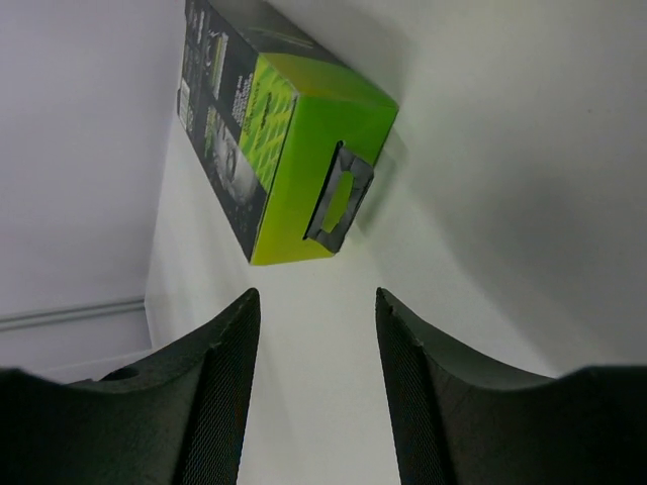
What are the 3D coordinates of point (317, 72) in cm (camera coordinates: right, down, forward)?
(-0.2, -7.8, 17.9)

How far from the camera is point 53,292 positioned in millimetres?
851

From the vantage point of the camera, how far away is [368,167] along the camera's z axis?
0.602 feet

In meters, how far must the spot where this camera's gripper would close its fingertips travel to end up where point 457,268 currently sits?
0.058

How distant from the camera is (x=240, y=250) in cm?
36.7

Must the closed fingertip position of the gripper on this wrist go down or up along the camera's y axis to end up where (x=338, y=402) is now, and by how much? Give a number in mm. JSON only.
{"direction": "down", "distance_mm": 77}

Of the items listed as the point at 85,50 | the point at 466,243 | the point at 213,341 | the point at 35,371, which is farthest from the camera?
the point at 35,371

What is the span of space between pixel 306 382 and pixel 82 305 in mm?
848

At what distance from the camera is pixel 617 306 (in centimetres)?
11.2

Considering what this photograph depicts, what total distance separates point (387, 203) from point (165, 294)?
0.616 m

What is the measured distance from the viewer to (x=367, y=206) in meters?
0.205

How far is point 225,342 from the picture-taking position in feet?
0.309

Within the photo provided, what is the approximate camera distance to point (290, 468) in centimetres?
31.1

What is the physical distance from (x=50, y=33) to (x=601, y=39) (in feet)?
1.847

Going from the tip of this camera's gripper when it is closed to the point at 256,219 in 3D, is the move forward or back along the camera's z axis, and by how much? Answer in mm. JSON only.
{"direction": "forward", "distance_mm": 46}

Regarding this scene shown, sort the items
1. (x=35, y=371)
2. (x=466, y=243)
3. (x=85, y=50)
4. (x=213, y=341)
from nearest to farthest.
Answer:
(x=213, y=341)
(x=466, y=243)
(x=85, y=50)
(x=35, y=371)

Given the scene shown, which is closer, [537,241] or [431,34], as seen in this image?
[537,241]

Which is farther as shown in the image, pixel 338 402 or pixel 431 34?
pixel 338 402

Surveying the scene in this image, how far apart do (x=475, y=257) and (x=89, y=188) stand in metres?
0.690

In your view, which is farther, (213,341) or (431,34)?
(431,34)

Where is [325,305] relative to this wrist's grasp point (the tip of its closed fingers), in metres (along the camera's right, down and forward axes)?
(0.004, 0.018, 0.099)

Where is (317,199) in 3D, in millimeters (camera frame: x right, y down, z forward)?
(-2, -21, 192)

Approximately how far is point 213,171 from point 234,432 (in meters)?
0.178

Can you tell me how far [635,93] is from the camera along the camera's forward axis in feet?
0.343

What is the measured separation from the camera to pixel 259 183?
0.620 ft

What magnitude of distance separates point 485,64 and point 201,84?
0.179m

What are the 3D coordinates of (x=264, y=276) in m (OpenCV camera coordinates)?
(-0.047, 0.027, 0.324)
